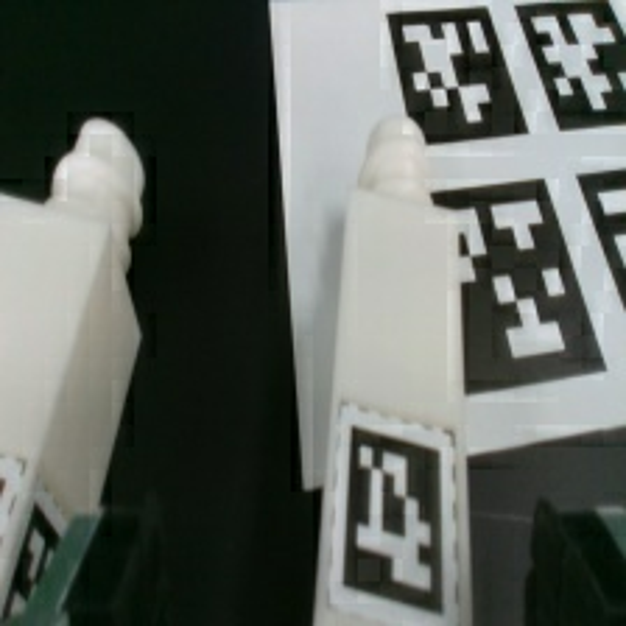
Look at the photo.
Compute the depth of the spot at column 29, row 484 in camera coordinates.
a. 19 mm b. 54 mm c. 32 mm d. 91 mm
d.
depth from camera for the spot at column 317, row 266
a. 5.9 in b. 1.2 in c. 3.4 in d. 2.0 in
a.
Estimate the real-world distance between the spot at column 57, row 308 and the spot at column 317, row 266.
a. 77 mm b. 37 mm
a.
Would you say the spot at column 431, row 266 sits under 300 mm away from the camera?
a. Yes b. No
a.
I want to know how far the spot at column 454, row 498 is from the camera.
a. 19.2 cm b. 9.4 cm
b.
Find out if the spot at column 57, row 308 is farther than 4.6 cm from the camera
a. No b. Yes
b.
